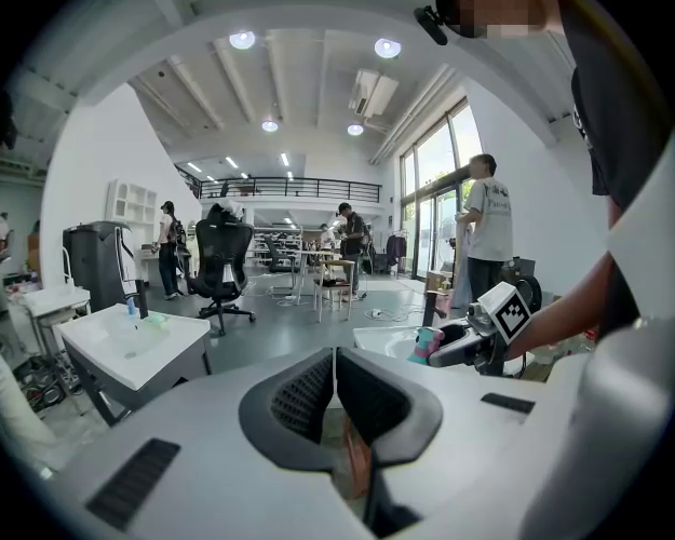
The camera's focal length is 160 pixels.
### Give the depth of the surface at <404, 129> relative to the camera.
approx. 4.09 m

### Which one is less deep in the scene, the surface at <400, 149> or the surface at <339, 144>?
the surface at <400, 149>

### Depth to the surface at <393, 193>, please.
approx. 5.78 m

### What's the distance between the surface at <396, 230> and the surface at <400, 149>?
approx. 3.07 m

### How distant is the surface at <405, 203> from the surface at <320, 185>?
approx. 3.49 m

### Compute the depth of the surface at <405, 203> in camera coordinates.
approx. 5.56 m

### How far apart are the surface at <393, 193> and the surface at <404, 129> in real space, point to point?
approx. 2.34 m

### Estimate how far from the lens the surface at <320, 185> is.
approx. 6.34 m

